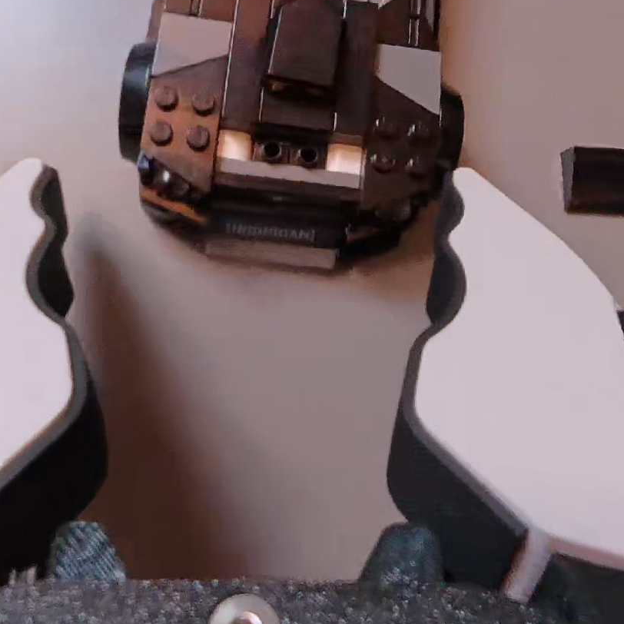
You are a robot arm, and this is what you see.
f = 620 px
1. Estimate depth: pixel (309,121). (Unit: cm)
~12.7 cm
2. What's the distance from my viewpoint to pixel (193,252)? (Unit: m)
~0.152 m
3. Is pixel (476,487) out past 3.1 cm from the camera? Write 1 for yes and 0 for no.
1
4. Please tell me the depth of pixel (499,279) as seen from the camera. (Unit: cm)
~9.6 cm
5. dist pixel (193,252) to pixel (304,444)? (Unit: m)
~0.053 m
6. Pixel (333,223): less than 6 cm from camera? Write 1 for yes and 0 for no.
0
